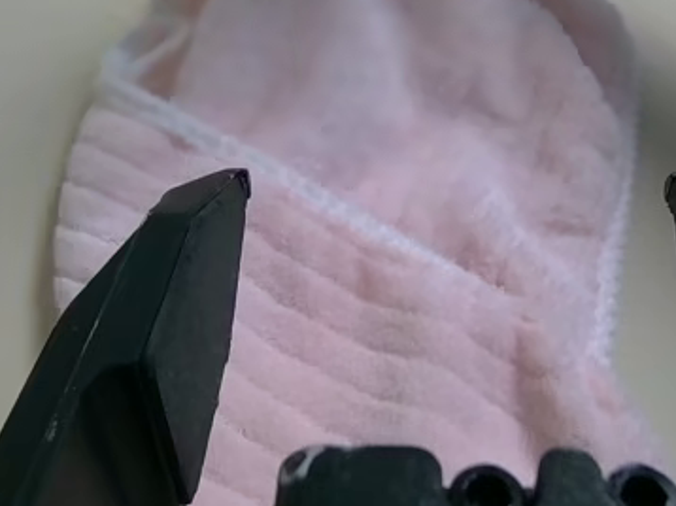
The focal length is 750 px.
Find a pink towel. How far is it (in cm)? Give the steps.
Pixel: (418, 85)
Endpoints: (64, 189), (631, 163)
Size in pixels = √((631 − 64)² + (189 − 163)²) = 568 px
True size ≈ 20.5 cm
Depth = focal length × true size ÷ size in pixels = 750 × 20.5 ÷ 568 = 27.1 cm
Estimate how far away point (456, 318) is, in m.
0.23
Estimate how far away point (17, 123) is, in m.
0.27
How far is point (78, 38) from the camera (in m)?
0.31
